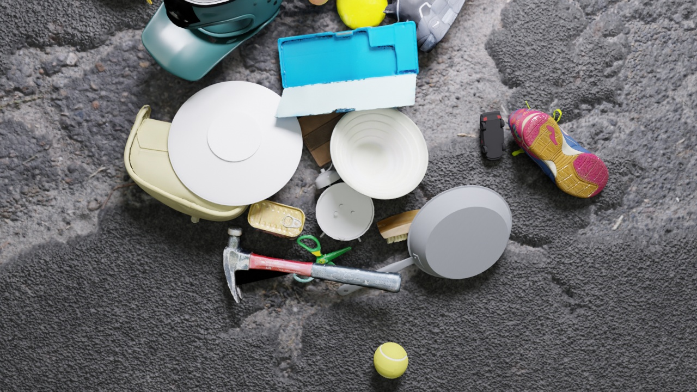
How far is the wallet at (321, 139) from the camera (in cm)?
92.4
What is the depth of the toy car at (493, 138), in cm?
93.6
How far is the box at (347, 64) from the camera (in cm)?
86.9
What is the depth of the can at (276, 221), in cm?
91.0
